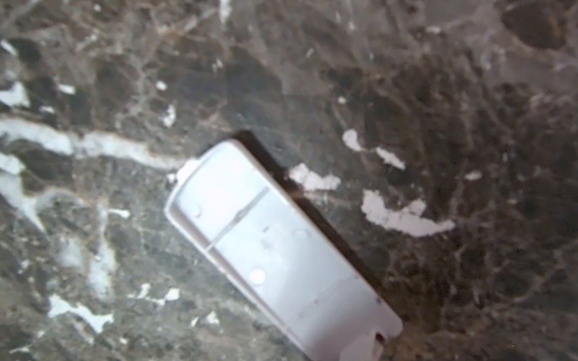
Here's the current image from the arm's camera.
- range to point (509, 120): 7 centimetres
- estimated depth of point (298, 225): 9 centimetres
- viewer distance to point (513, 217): 8 centimetres
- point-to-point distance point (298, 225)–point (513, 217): 5 centimetres
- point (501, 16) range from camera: 7 centimetres
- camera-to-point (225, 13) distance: 9 centimetres
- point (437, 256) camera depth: 8 centimetres
